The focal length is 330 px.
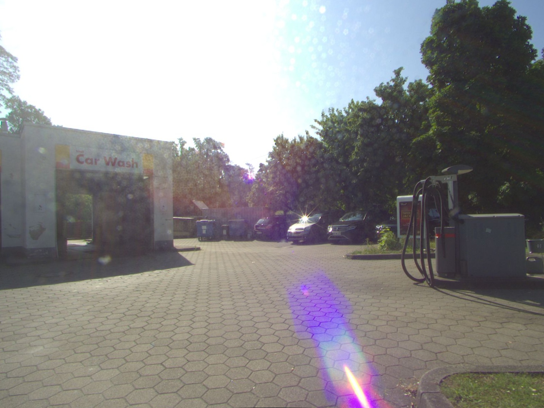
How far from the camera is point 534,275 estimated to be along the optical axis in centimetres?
619

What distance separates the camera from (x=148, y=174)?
14.0m

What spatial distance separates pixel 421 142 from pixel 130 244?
45.6ft

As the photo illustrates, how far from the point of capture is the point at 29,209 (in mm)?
11312

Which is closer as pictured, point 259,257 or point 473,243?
point 473,243

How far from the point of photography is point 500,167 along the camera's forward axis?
13.0m

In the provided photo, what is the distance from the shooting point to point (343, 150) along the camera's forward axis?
22.6 m

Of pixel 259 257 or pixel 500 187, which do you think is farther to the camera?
pixel 500 187

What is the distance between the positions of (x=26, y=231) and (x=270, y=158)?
1638cm

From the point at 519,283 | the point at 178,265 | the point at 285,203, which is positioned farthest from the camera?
the point at 285,203

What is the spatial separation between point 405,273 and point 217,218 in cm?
1860

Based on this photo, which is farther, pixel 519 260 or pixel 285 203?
pixel 285 203

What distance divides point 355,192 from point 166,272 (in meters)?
14.0

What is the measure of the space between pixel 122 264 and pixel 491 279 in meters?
9.45

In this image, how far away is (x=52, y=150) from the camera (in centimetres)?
1185

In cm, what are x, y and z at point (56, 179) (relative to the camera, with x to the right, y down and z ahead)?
(-765, -82, 1184)

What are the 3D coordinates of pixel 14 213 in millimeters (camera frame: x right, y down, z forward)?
(-9774, 340, 12675)

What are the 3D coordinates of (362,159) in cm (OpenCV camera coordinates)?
(518, -244, 1924)

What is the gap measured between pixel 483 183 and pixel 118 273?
50.0ft

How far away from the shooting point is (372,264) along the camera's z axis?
9174 mm

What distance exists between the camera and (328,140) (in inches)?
902

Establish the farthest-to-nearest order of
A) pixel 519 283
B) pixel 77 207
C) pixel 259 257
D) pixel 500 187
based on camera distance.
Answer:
pixel 77 207 → pixel 500 187 → pixel 259 257 → pixel 519 283

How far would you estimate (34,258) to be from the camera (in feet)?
34.6
